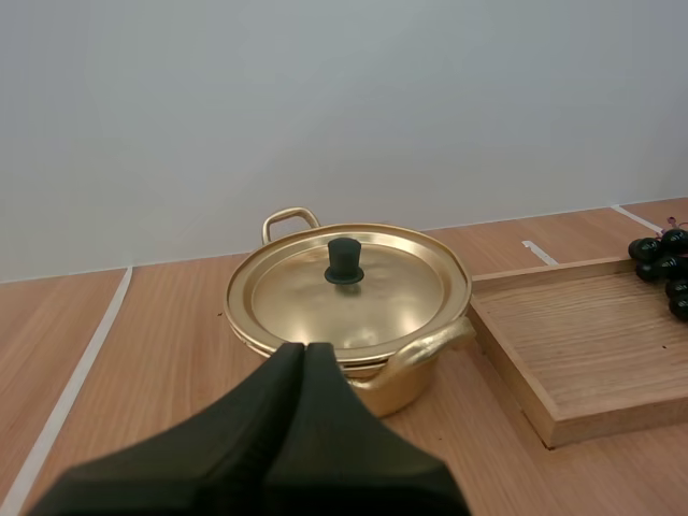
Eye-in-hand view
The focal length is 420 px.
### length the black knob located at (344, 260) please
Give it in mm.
The longest side of the black knob located at (344, 260) is approximately 33 mm.

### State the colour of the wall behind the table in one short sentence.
The wall is pale grey.

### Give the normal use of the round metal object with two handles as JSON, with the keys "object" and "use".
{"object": "pot", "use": "cooking food"}

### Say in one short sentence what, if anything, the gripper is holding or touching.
The gripper doesn't appear to be holding anything, though its tips overlap the near edge of the pot in view, so contact can't be ruled out.

